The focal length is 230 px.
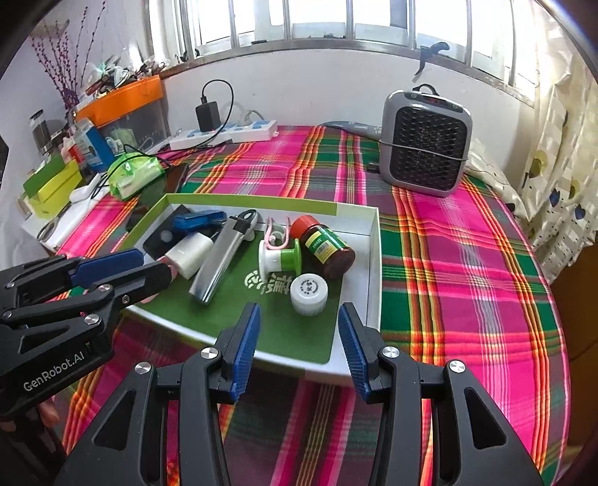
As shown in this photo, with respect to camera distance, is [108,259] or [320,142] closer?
[108,259]

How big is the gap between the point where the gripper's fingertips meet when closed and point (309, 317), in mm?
37

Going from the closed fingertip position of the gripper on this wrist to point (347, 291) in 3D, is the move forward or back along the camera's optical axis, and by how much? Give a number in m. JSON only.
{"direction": "forward", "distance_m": 0.047}

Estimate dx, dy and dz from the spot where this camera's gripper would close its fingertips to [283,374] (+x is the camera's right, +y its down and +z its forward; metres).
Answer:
(-0.011, 0.045, 0.006)

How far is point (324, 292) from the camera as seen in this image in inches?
6.16

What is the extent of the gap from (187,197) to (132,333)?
155 millimetres

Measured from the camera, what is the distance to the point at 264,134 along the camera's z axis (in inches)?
16.03

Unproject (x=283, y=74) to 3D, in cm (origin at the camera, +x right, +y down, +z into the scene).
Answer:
(-3.3, -40.0, 40.9)

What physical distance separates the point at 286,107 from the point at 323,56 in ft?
0.51

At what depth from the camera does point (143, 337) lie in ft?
0.50

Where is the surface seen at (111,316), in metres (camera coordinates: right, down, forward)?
(-0.086, 0.030, 0.077)

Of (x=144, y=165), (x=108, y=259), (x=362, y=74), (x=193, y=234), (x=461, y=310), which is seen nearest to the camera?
(x=108, y=259)

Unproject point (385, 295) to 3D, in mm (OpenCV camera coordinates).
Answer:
(70, 36, 172)

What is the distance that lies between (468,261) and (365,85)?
419mm

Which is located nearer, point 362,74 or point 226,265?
point 226,265

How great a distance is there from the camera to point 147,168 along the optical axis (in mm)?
298

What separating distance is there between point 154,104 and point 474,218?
76.0 centimetres

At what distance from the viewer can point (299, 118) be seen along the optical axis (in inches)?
18.96

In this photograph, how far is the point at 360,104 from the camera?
1.385ft

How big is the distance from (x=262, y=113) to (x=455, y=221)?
48.4 centimetres

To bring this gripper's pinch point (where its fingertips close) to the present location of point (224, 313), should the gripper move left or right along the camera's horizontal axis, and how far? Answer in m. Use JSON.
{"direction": "left", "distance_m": 0.058}

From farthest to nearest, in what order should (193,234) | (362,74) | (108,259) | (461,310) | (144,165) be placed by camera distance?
1. (362,74)
2. (144,165)
3. (193,234)
4. (461,310)
5. (108,259)

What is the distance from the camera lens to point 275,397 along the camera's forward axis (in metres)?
0.13

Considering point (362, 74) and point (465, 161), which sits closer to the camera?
point (465, 161)

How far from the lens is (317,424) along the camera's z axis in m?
0.11

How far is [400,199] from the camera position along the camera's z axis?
0.843ft

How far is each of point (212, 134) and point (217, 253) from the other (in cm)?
36.3
